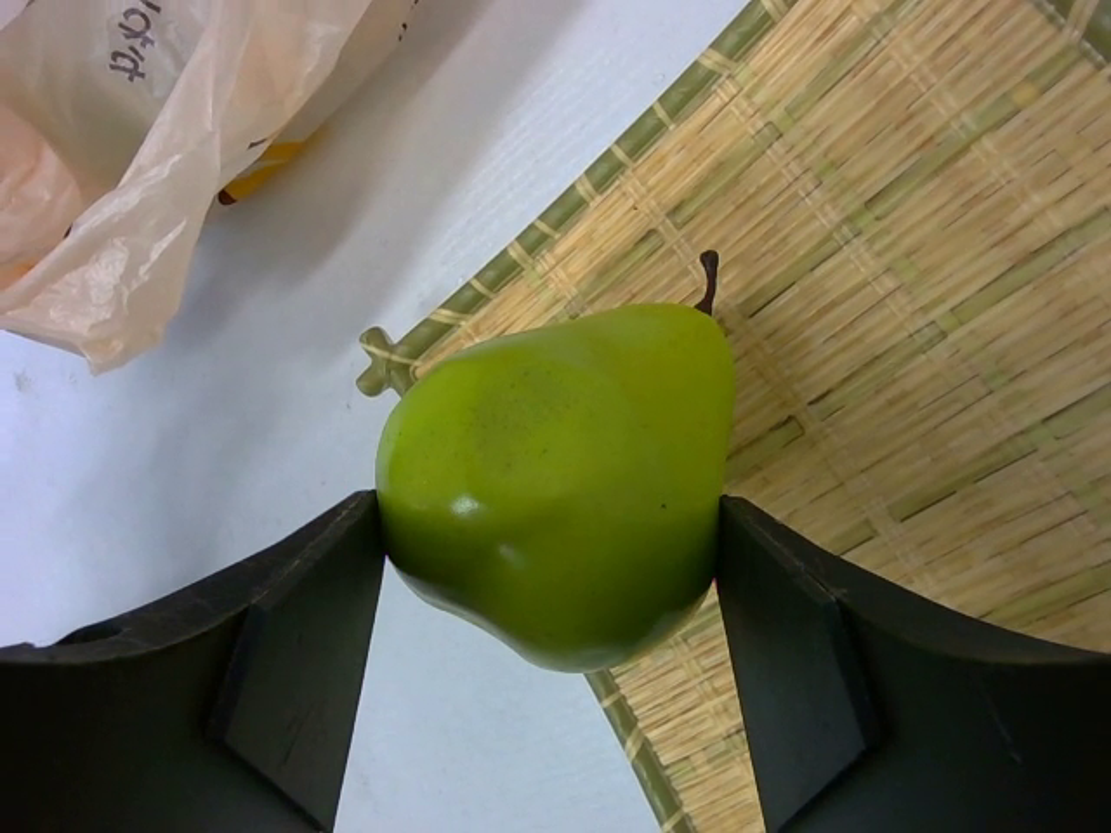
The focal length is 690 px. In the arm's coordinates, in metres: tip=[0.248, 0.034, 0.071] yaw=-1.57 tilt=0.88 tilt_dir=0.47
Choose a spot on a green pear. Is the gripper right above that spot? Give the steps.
Green pear: at (556, 478)
Spot straight below the gripper: (549, 509)
Gap right in the image ≈ 0.017 m
Gap up in the image ≈ 0.013 m
Image right, in the arm's axes = (cos(yaw), sin(yaw)) = (cos(-1.57), sin(-1.57)) = (0.001, -1.000)
Image up, in the arm's axes = (-sin(yaw), cos(yaw)) = (1.000, 0.001)
Move = gap right · image right + gap up · image up = 0.017 · (0.001, -1.000) + 0.013 · (1.000, 0.001) = (0.013, -0.017) m
Target = tip + move = (0.248, 0.034) + (0.013, -0.017) = (0.261, 0.017) m
Length of the move = √(0.013² + (-0.017)²) = 0.021 m
Lined up (within 0.02 m)? 0.021 ≥ 0.02, so no
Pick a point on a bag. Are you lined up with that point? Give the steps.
Bag: at (157, 141)
Spot straight below the gripper: (549, 509)
Gap right in the image ≈ -0.131 m
Gap up in the image ≈ 0.097 m
Image right, in the arm's axes = (cos(yaw), sin(yaw)) = (cos(-1.57), sin(-1.57)) = (0.001, -1.000)
Image up, in the arm's axes = (-sin(yaw), cos(yaw)) = (1.000, 0.001)
Move = gap right · image right + gap up · image up = -0.131 · (0.001, -1.000) + 0.097 · (1.000, 0.001) = (0.097, 0.131) m
Target = tip + move = (0.248, 0.034) + (0.097, 0.131) = (0.345, 0.165) m
Length of the move = √(0.097² + 0.131²) = 0.163 m
Lined up (within 0.02 m)? 0.163 ≥ 0.02, so no
